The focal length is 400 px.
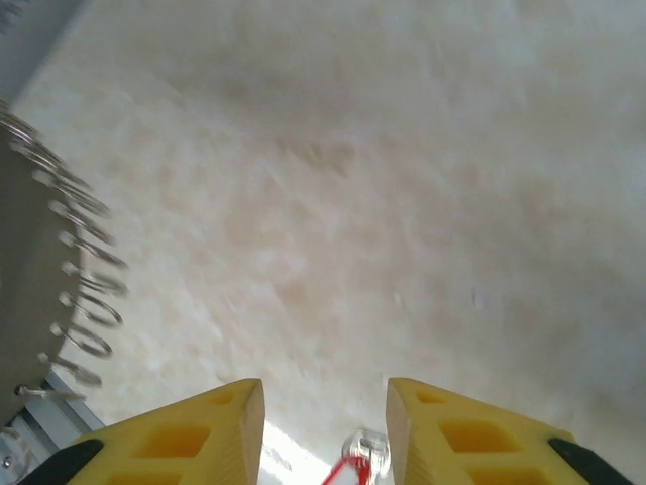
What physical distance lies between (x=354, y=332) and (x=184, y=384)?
0.142 metres

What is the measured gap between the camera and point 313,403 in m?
0.264

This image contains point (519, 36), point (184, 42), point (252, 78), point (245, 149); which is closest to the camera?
point (519, 36)

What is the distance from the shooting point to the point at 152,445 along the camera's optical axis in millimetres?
69

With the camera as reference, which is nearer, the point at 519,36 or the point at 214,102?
the point at 519,36

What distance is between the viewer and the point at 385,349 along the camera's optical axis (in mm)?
258

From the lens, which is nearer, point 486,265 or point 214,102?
point 486,265

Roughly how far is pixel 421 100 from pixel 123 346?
1.054 ft

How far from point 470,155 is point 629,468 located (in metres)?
0.200

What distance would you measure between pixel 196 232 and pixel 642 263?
0.321m

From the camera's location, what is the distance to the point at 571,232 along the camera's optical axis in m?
0.240

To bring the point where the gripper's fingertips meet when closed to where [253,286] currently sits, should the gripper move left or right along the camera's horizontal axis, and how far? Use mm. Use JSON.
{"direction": "left", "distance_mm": 55}

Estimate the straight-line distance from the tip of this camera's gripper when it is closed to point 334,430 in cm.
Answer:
18.0

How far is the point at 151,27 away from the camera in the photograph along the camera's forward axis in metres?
0.495

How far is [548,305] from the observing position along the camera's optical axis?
232 mm

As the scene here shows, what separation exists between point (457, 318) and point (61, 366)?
1.121 ft

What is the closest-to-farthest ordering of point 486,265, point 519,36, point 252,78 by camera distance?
point 486,265, point 519,36, point 252,78

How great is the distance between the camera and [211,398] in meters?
0.080

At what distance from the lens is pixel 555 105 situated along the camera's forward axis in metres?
0.270

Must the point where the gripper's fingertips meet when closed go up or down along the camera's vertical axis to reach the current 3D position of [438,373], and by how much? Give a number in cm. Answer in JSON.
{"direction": "down", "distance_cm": 4.2}

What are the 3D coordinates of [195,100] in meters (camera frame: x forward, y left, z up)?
(0.415, 0.134, 0.153)

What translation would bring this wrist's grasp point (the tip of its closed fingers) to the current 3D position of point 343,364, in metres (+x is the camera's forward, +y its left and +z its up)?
(0.172, -0.013, -0.043)

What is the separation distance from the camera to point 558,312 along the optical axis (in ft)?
0.750

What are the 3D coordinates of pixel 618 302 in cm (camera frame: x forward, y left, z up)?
(21.9, -16.5, -3.1)

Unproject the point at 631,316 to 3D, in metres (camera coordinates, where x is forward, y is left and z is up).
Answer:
(0.215, -0.169, -0.038)

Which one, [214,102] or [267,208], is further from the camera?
[214,102]

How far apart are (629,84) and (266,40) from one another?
314 millimetres
